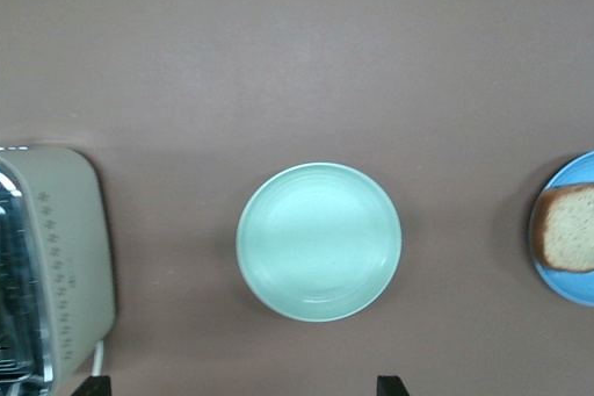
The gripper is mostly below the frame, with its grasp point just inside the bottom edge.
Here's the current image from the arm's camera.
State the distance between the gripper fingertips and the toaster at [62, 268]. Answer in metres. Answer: 0.336m.
